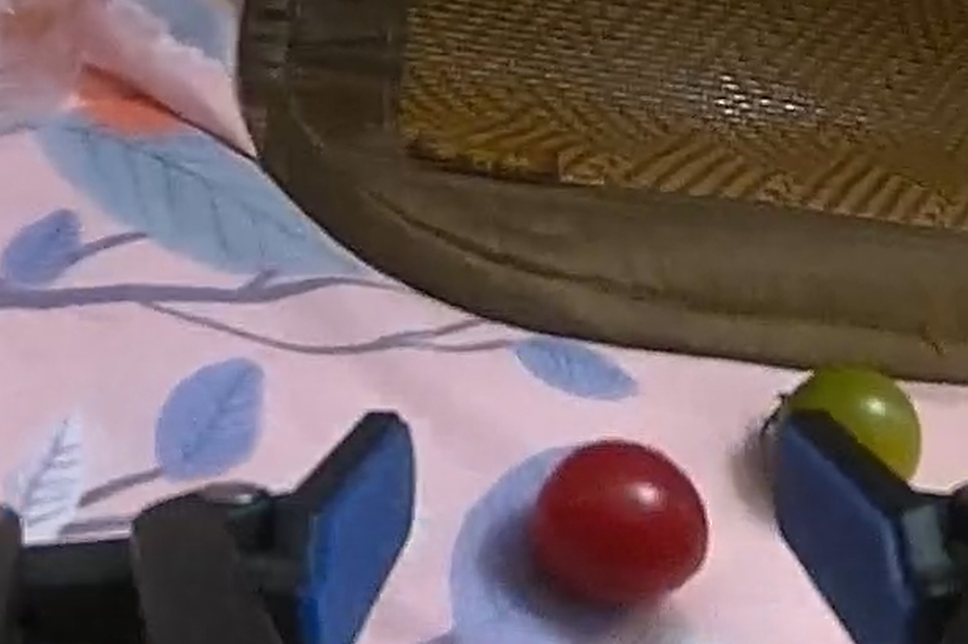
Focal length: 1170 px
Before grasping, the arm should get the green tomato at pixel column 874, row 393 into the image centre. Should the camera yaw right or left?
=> Right
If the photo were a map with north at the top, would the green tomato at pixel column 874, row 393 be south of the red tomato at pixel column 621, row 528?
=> No
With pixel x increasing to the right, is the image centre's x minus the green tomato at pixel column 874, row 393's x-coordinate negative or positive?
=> Negative
